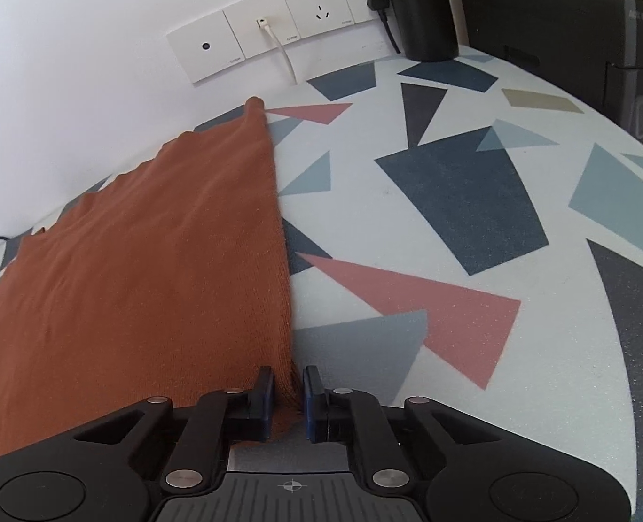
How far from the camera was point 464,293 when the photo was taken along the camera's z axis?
7.09 inches

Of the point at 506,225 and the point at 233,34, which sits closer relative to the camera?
the point at 506,225

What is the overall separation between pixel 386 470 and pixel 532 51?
1.632 feet

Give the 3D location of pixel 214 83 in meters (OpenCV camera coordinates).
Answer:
(-0.150, -0.266, 0.457)

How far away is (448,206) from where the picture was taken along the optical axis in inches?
8.93

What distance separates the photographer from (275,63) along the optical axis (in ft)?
1.506

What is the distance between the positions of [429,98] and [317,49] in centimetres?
21.8

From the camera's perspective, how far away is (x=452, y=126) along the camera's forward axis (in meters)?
0.294

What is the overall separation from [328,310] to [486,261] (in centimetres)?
9.7

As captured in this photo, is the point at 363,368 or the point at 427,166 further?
the point at 427,166

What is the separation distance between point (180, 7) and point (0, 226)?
20.69 inches

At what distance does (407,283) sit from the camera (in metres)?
0.195

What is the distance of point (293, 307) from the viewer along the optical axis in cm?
20.4

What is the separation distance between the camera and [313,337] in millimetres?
187

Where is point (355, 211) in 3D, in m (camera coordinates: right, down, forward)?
(0.024, -0.035, 0.248)

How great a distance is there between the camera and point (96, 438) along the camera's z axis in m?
0.063

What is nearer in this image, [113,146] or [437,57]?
[437,57]
